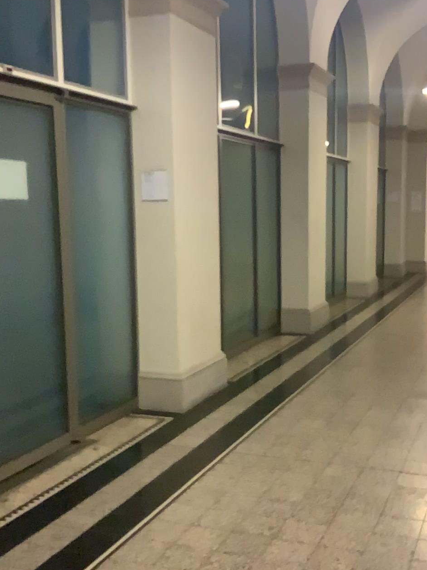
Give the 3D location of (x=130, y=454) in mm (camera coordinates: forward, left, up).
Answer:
(4350, 494, -1008)

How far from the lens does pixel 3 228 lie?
4020mm

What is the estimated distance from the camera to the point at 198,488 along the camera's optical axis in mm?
3805

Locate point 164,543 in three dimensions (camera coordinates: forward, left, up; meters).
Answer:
(3.19, 0.21, -1.13)

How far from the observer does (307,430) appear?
4736mm

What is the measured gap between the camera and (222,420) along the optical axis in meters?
4.98

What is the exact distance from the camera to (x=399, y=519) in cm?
337

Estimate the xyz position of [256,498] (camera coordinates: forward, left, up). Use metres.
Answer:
(3.66, -0.22, -1.08)

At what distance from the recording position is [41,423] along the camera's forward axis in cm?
442

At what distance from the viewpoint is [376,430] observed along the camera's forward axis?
184 inches

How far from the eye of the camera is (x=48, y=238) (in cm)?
444

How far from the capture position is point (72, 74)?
194 inches
